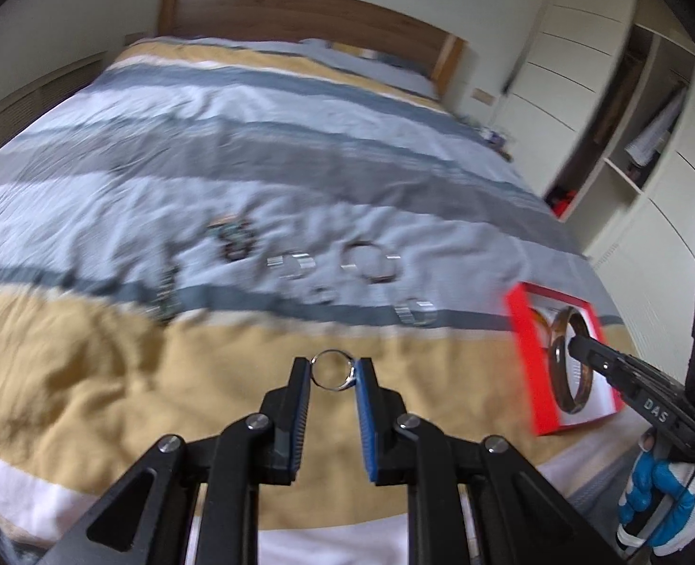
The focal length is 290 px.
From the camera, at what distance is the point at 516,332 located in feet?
1.103

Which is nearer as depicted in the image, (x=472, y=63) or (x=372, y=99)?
(x=372, y=99)

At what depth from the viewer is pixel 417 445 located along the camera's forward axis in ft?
0.215

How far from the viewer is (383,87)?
1.152 m

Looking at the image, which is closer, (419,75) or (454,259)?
(454,259)

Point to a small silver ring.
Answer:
(331,370)

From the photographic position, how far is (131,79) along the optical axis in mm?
642

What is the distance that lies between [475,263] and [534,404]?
213 mm

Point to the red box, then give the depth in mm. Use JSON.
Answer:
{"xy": [522, 349], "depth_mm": 316}

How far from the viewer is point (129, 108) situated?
466mm

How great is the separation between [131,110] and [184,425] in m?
0.712

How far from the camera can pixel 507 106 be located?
1.589 m

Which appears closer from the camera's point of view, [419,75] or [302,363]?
[302,363]

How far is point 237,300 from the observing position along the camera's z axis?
24.4cm

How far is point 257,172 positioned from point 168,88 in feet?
2.066

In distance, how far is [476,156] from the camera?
2.634 feet

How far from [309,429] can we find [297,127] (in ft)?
1.843

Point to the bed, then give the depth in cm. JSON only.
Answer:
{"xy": [99, 374], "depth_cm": 15.6}

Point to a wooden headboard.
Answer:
(300, 12)

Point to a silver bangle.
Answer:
(371, 263)

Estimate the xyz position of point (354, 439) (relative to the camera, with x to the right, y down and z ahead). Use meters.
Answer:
(0.006, 0.116, 0.195)

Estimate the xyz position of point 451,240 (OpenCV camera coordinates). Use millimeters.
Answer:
(154, -63, 413)
